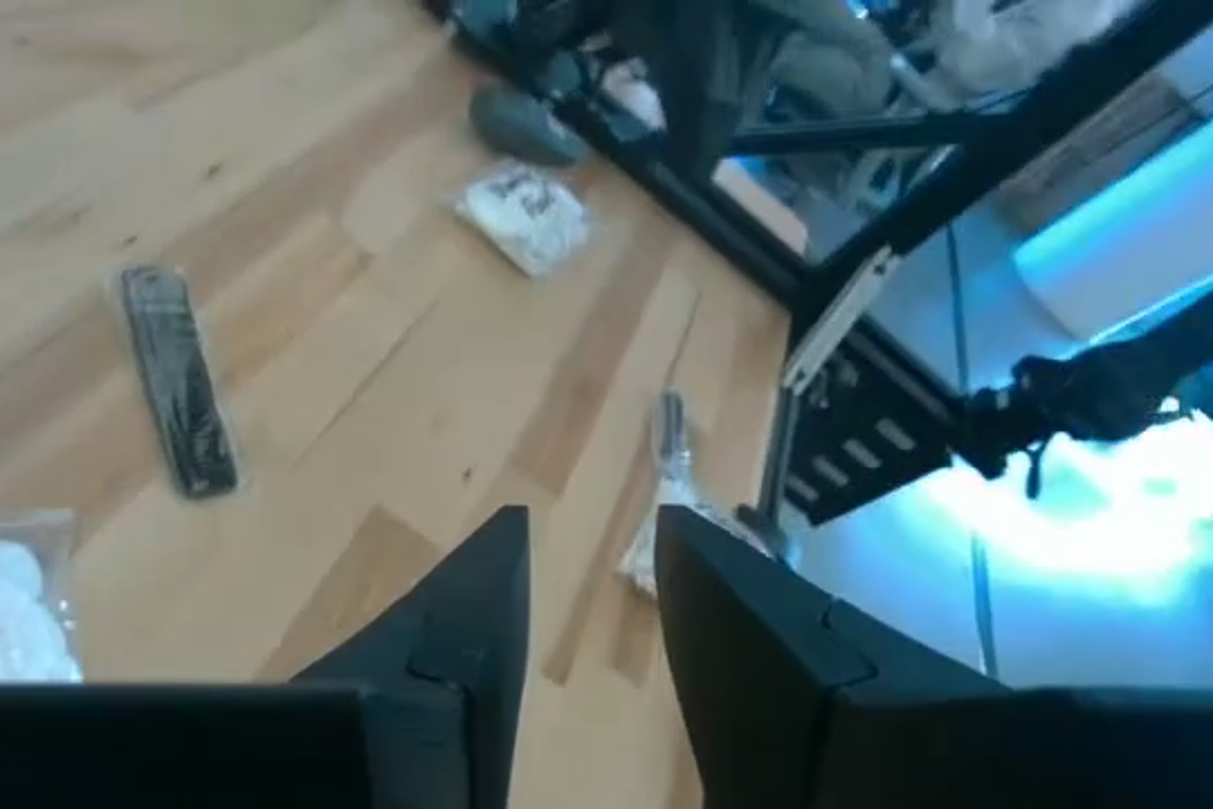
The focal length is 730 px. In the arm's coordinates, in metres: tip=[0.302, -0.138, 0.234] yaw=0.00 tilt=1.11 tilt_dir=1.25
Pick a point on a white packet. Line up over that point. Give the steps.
White packet: at (520, 205)
Spot straight below the gripper: (225, 803)
Offset right in the picture ~ 0.098 m
Offset up in the picture ~ 0.389 m
Picture right, in the arm's axes = (cos(yaw), sin(yaw)) = (cos(0.00), sin(0.00)) = (1.000, 0.000)
Picture up, in the arm's axes = (-sin(yaw), cos(yaw)) = (0.000, 1.000)
Move = offset right * picture right + offset up * picture up = 0.098 * (1.000, 0.000) + 0.389 * (0.000, 1.000) = (0.098, 0.389) m
Goal = tip + move = (0.302, -0.138) + (0.098, 0.389) = (0.400, 0.251) m
Length of the move = sqrt(0.098**2 + 0.389**2) = 0.401 m
Lined up before moving (within 0.02 m)? 0.401 >= 0.02, so no
